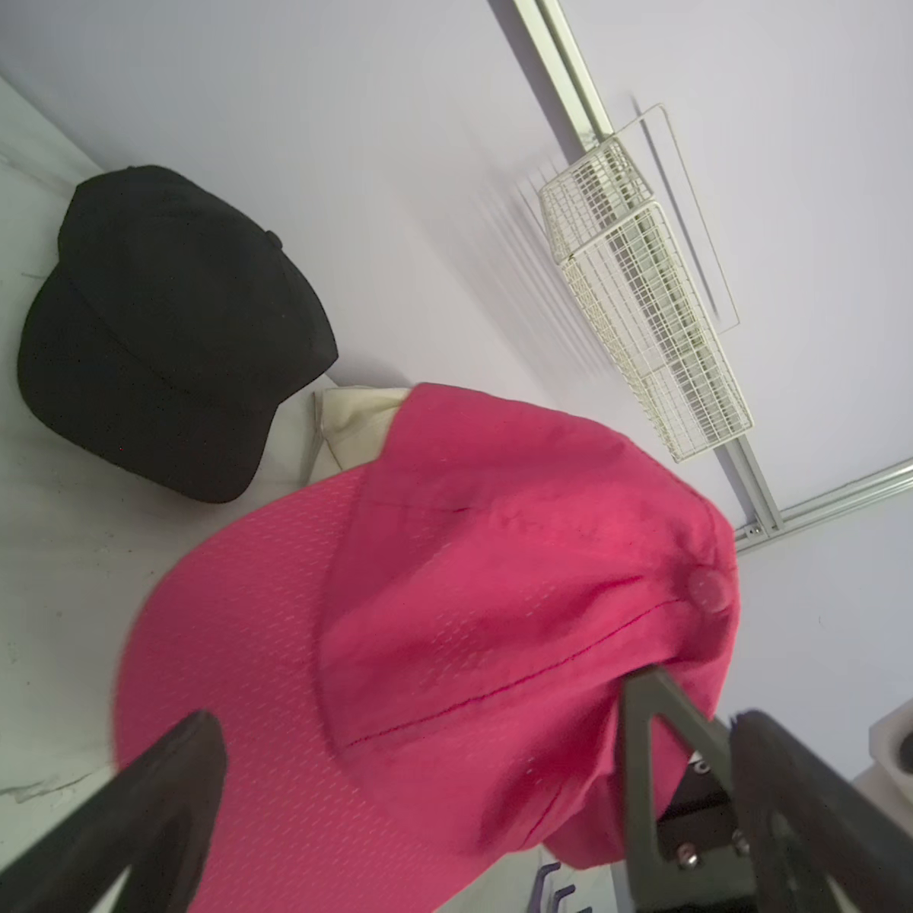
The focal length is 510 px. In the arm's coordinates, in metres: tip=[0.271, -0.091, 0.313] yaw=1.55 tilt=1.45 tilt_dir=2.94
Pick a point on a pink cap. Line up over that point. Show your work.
Pink cap: at (475, 567)
Going straight down, the gripper lands: left of the image
Offset right in the image ≈ 0.042 m
Offset up in the image ≈ 0.079 m
Image right, in the arm's axes = (cos(yaw), sin(yaw)) = (cos(1.55), sin(1.55)) = (0.021, 1.000)
Image up, in the arm's axes = (-sin(yaw), cos(yaw)) = (-1.000, 0.021)
Move = offset right × image right + offset up × image up = 0.042 × (0.021, 1.000) + 0.079 × (-1.000, 0.021) = (-0.078, 0.044) m
Target = tip + move = (0.271, -0.091) + (-0.078, 0.044) = (0.193, -0.047) m
Distance to move = √((-0.078)² + 0.044²) = 0.090 m
Already lined up (within 0.02 m)? 0.090 ≥ 0.02, so no
